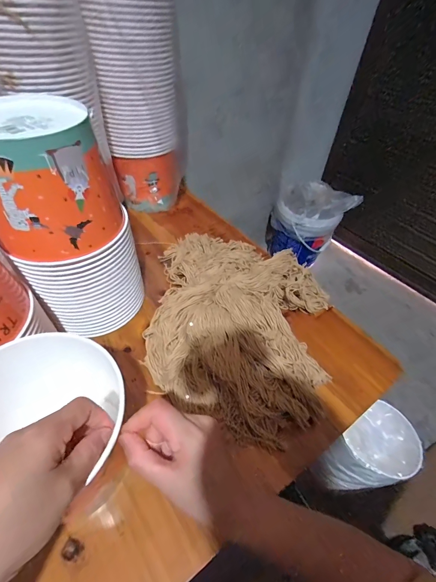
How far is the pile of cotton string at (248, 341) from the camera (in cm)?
46.2
